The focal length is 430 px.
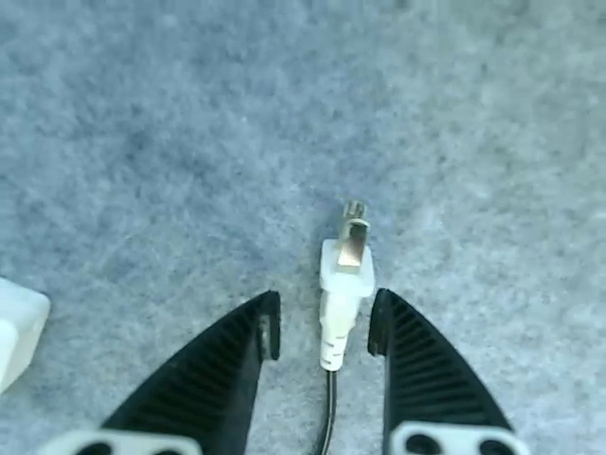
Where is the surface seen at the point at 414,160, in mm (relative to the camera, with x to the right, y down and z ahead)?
(28, -19, 120)

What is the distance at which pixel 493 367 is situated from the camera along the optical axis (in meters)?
0.14

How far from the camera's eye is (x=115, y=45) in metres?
0.11

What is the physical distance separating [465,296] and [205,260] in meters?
0.08

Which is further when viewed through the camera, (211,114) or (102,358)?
(102,358)

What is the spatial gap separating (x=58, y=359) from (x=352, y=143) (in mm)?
116

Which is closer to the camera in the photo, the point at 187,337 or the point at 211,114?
the point at 211,114

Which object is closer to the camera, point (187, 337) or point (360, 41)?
point (360, 41)

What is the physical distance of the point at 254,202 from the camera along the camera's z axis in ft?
0.40

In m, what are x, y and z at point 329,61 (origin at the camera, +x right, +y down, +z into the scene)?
(0.004, -0.043, 0.111)

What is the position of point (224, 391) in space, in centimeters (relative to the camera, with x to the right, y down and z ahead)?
(-1.8, 3.4, 9.0)

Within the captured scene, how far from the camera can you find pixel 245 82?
112 millimetres

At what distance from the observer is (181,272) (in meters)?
0.13

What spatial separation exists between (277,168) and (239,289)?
0.04 meters

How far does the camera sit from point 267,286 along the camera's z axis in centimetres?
13.1

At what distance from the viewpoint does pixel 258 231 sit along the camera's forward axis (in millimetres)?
126

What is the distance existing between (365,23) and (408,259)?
2.63 inches

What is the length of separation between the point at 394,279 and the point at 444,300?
0.059ft

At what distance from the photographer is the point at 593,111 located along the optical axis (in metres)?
0.12

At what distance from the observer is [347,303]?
4.71 inches

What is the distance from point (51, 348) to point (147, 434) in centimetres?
8.1
